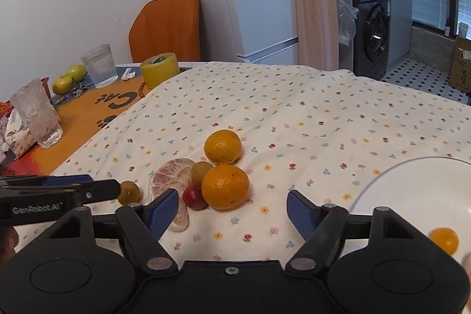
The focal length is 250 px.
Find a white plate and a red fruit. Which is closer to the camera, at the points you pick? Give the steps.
White plate: at (422, 184), depth ≈ 16.1 cm
Red fruit: at (194, 196), depth ≈ 21.5 cm
Compare the depths: 16.1 < 21.5
Closer: white plate
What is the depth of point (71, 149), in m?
0.36
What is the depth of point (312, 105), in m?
0.33
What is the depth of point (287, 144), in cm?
27.6
